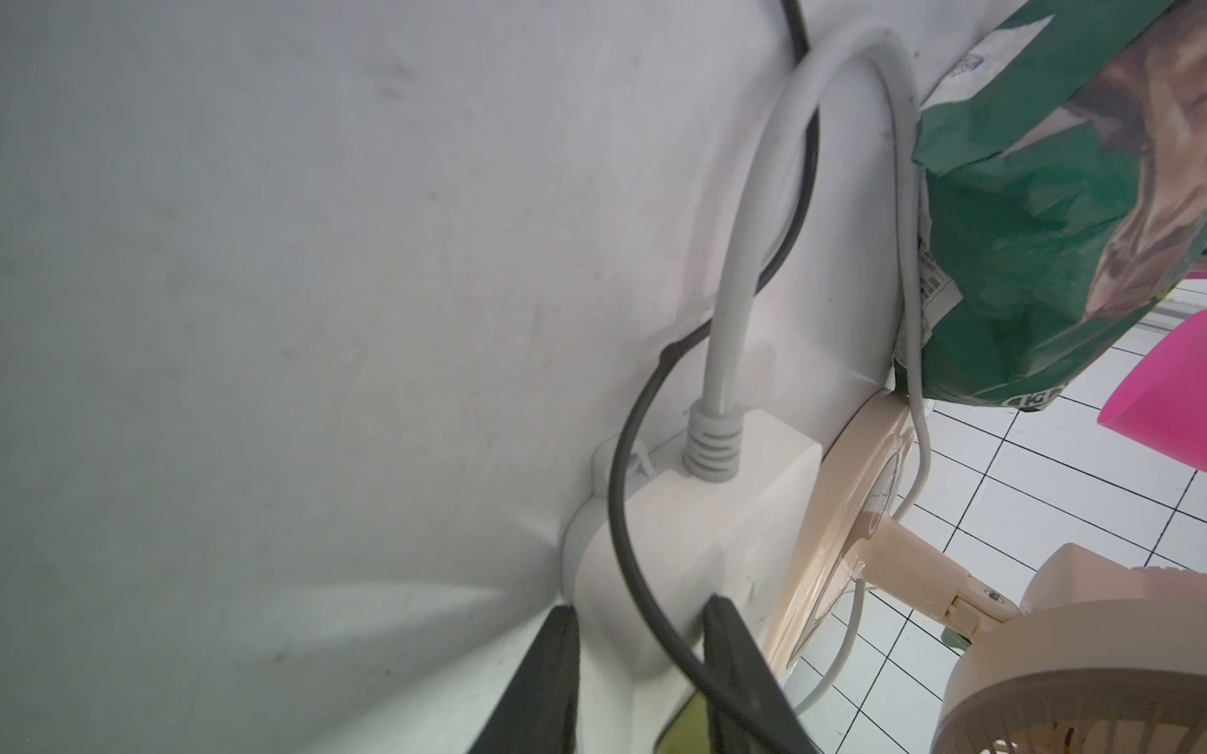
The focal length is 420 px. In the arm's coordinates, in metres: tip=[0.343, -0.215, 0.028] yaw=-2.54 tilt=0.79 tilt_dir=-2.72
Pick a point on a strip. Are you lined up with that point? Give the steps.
Strip: at (687, 521)
Spot straight below the gripper: (612, 614)
Error right in the picture ≈ 0.013 m
Error up in the picture ≈ 0.025 m
Picture right, in the arm's axes = (cos(yaw), sin(yaw)) = (cos(-2.54), sin(-2.54)) = (-0.824, -0.566)
Picture up, in the arm's axes = (-sin(yaw), cos(yaw)) = (0.566, -0.824)
Move = error right × picture right + error up × picture up = 0.013 × (-0.824, -0.566) + 0.025 × (0.566, -0.824) = (0.003, -0.028) m
New position = tip + move = (0.343, -0.215) + (0.003, -0.028) = (0.346, -0.243) m
Length of the move = √(0.003² + (-0.028)²) = 0.028 m
Lined up (within 0.02 m)? 0.028 ≥ 0.02, so no
